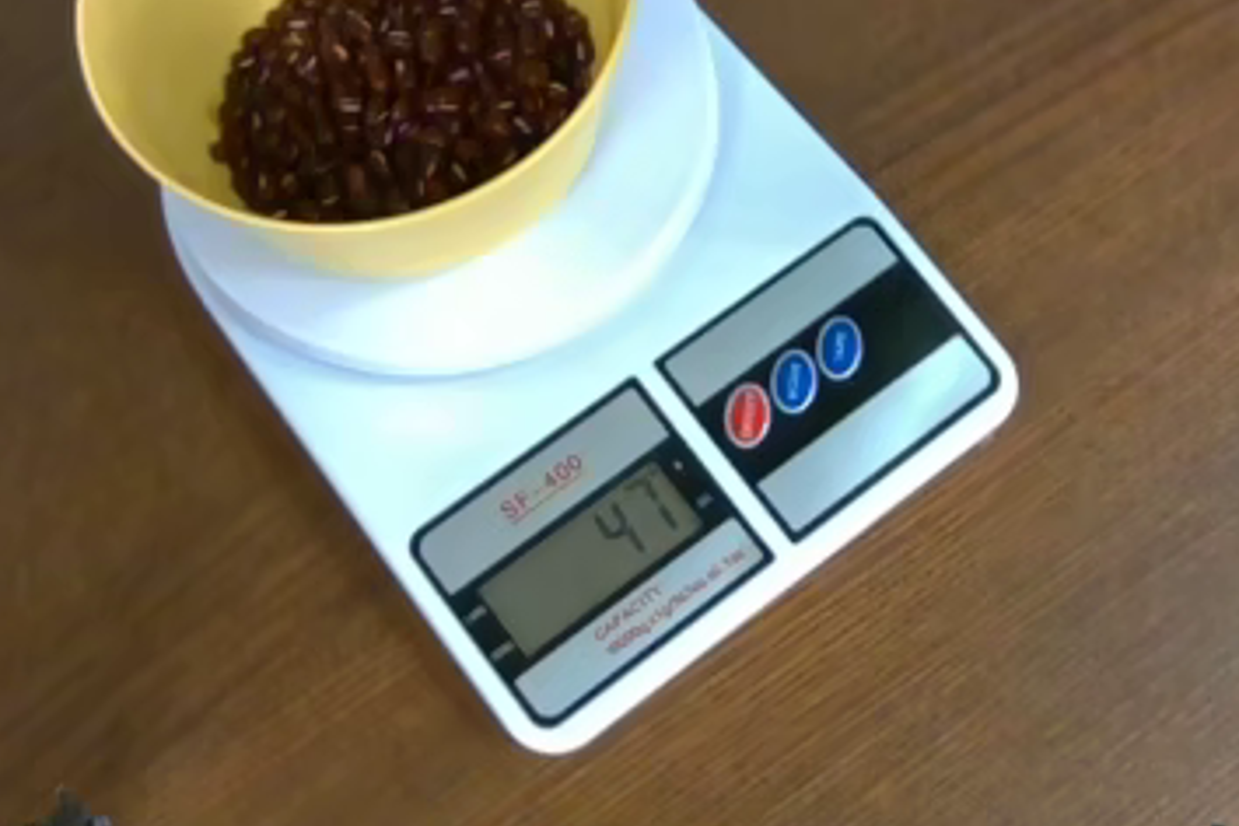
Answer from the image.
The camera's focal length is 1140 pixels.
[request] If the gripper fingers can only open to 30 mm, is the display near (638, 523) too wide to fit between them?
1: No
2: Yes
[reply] 1: No
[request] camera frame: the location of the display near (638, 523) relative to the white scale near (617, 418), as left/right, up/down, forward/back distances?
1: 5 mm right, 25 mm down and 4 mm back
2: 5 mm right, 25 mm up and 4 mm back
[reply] 1: 5 mm right, 25 mm down and 4 mm back
